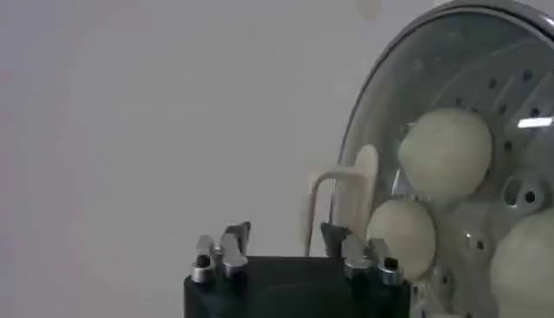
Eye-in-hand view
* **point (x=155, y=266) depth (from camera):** 53.9 cm
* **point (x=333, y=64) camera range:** 52.5 cm
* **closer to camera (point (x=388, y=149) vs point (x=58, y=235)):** point (x=388, y=149)
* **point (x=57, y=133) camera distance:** 51.4 cm
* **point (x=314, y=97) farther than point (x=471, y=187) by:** 30.5 cm
